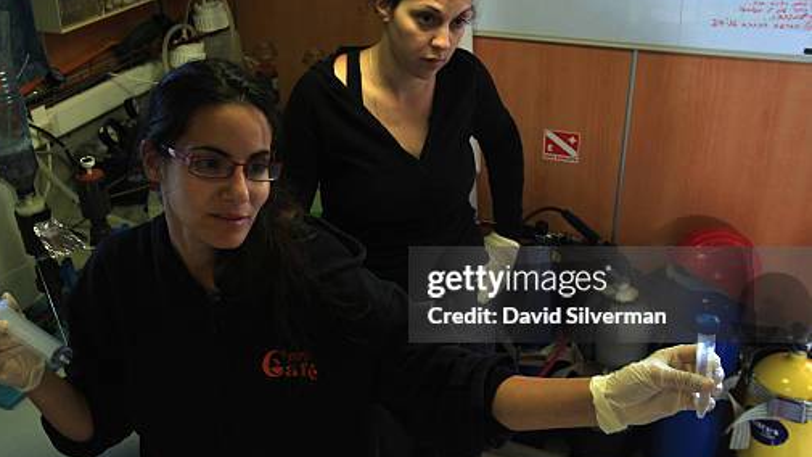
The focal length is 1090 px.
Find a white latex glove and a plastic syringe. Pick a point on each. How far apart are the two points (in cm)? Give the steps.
White latex glove: at (653, 388), depth ≈ 112.6 cm
Plastic syringe: at (705, 356), depth ≈ 111.0 cm
Offset across the image ≈ 6.0 cm
Depth offset = 112.6 - 111.0 = 1.6 cm
Total distance = sqrt(offset across the image^2 + depth offset^2) = sqrt(6.0^2 + 1.6^2) = 6.2 cm
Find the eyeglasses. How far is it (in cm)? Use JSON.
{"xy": [225, 164], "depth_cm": 120.9}
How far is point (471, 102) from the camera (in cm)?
179.1
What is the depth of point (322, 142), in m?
1.72
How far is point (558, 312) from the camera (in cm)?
212.2
